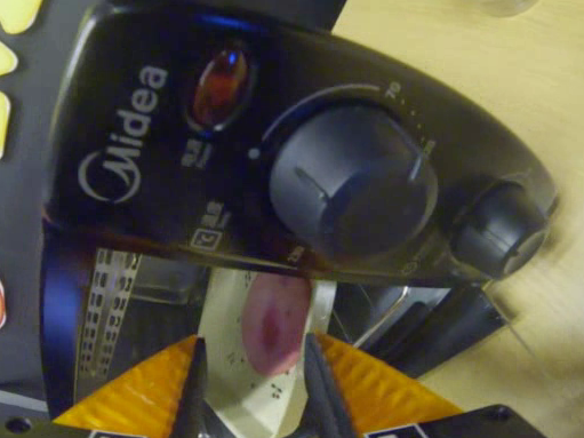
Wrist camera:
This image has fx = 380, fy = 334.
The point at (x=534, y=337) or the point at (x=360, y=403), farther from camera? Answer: point at (x=534, y=337)
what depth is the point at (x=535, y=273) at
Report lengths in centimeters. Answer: 16.9
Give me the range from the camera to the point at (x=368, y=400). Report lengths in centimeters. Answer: 9.3
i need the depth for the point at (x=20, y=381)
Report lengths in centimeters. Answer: 66.4
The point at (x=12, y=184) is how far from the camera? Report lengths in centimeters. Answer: 41.4
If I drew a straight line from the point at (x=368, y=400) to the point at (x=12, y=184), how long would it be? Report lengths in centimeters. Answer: 54.7
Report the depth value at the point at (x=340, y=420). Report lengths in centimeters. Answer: 8.6
